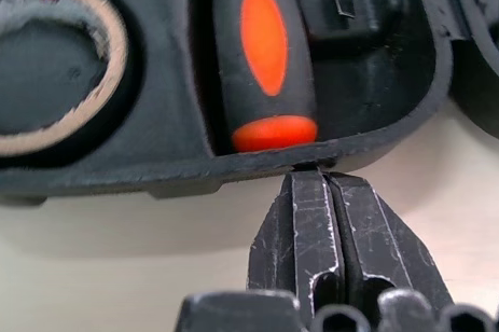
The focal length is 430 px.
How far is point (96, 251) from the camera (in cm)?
11.6
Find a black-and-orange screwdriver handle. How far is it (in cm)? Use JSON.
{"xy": [265, 66], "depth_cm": 11.2}
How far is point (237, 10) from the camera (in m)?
0.12
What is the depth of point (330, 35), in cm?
12.9
